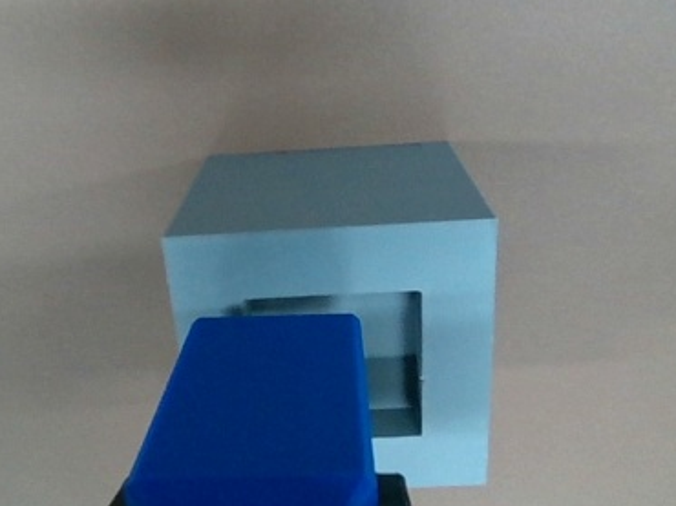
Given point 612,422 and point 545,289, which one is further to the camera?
point 612,422

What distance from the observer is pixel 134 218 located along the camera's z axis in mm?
274

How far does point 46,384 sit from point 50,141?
0.361 feet

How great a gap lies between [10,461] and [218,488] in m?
0.237

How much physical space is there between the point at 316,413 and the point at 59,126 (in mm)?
169

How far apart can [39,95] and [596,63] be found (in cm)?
20.3

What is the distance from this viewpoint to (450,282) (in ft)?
0.649

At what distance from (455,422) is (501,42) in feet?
0.436

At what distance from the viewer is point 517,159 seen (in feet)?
0.879

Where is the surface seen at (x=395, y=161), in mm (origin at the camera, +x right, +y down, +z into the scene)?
(20, -31, 244)

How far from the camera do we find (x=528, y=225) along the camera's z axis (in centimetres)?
27.8

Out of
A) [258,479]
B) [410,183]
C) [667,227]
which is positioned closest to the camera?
[258,479]

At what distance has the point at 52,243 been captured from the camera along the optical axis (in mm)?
277

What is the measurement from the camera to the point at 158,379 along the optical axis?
0.303 meters

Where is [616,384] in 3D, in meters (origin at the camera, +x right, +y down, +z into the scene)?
(0.121, 0.057, 0.309)

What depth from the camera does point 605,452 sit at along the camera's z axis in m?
0.323

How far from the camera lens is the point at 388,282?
19.8 centimetres

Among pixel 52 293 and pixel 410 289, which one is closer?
pixel 410 289

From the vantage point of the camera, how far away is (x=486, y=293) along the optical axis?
19.9 centimetres

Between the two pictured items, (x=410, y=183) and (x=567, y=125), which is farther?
(x=567, y=125)

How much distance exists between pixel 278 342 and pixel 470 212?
64 mm

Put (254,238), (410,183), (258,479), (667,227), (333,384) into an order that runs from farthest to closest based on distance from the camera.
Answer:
(667,227) → (410,183) → (254,238) → (333,384) → (258,479)

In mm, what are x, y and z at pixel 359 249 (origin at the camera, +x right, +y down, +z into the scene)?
(6, -1, 193)
